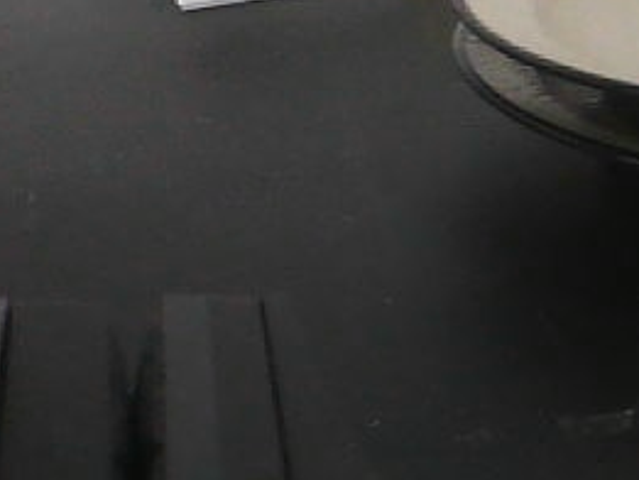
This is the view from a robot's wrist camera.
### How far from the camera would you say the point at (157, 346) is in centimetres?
It's about 10 centimeters away.

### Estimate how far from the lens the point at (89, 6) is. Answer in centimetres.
70 centimeters or so.

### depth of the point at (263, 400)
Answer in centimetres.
10 centimeters, roughly.

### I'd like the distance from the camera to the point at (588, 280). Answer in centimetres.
I'd estimate 44 centimeters.

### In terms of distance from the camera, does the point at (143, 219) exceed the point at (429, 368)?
Yes

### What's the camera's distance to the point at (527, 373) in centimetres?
Estimated at 39 centimeters.

